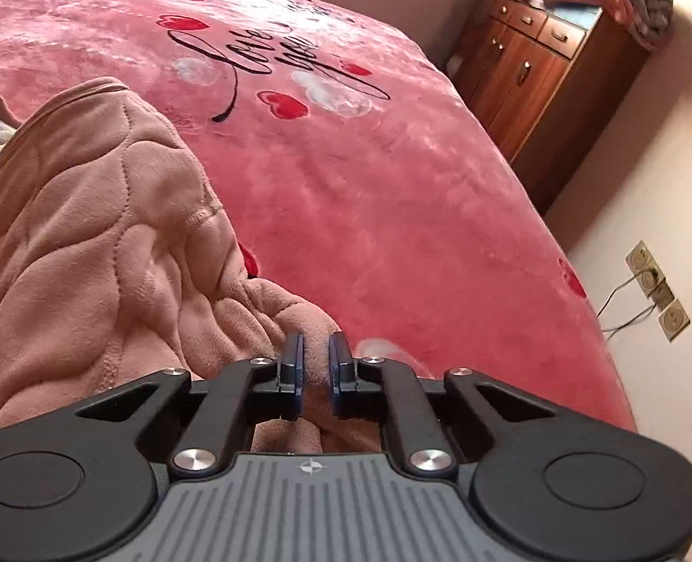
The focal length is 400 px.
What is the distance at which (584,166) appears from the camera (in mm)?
1281

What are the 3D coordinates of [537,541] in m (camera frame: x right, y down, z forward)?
(0.027, 0.036, 0.043)

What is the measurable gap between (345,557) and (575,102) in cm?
138.4

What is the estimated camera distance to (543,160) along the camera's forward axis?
121.9cm

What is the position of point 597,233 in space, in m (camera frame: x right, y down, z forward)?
(0.877, -0.153, 1.205)

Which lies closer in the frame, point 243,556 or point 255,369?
point 243,556

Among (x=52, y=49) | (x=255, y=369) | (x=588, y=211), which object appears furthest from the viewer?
(x=588, y=211)

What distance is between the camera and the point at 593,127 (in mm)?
1113

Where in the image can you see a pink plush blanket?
(365, 162)

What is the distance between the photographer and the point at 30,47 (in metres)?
0.219

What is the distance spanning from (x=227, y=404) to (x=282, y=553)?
35 millimetres

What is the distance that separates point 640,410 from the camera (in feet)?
2.999

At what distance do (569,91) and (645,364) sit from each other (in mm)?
873

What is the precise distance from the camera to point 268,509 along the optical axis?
51 millimetres

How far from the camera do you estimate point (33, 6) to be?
0.277m

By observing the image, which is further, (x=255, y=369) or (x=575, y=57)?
(x=575, y=57)

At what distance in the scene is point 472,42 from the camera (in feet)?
5.283

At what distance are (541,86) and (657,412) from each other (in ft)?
3.642
